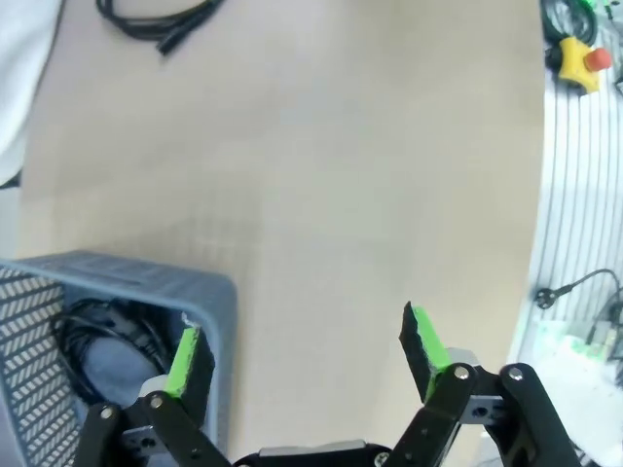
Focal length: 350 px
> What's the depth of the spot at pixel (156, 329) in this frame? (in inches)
The estimated depth of the spot at pixel (156, 329) from the camera is 11.2 inches.
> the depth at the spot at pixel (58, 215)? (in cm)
Looking through the camera, the spot at pixel (58, 215) is about 31.9 centimeters away.
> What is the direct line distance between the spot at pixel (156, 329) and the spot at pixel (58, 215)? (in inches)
Measured point to point, the spot at pixel (156, 329) and the spot at pixel (58, 215) are 7.1 inches apart.
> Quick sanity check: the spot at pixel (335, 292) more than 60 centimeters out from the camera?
no
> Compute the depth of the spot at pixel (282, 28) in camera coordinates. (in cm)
The camera is separated from the spot at pixel (282, 28) by 30.7 centimeters.
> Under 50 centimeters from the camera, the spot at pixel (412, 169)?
yes
